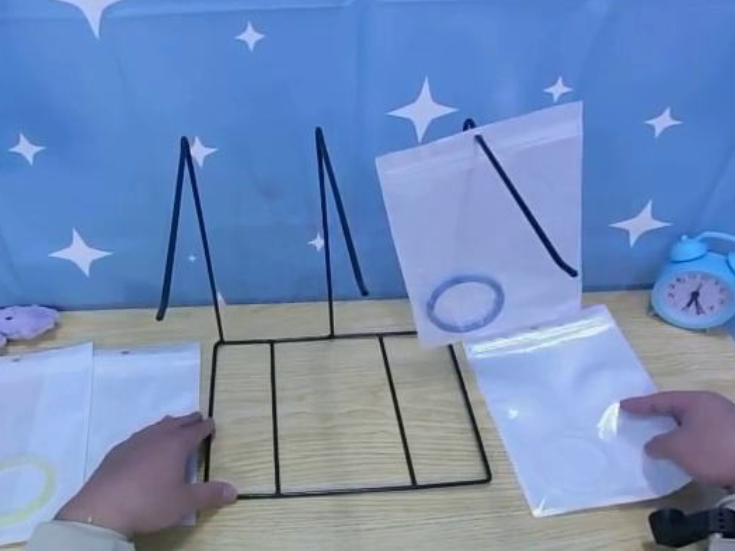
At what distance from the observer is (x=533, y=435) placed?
0.633 m

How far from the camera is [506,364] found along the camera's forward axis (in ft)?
2.277

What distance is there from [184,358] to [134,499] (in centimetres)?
23.3

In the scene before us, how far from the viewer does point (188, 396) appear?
0.645m

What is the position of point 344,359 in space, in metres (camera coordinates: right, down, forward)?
(-0.024, 0.100, 0.702)

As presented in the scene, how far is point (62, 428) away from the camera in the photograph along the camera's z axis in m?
0.601

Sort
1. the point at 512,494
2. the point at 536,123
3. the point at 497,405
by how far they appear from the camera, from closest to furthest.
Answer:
the point at 536,123 → the point at 512,494 → the point at 497,405

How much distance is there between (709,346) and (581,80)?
0.355 meters

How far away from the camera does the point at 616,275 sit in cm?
80.1

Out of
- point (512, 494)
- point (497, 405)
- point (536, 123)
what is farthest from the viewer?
point (497, 405)

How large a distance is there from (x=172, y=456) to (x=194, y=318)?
0.242 metres

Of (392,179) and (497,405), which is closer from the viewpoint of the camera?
(392,179)

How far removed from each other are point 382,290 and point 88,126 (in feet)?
1.196

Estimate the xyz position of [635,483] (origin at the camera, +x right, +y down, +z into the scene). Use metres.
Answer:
(0.238, 0.207, 0.589)

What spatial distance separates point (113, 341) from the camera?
2.307 ft

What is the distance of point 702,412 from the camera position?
534 millimetres

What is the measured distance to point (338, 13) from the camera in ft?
1.917

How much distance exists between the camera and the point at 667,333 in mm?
787

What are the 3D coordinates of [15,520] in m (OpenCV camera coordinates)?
(-0.297, 0.228, 0.519)

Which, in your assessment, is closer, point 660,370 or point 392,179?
point 392,179

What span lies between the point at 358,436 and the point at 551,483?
0.181 metres

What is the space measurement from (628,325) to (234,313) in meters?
0.464
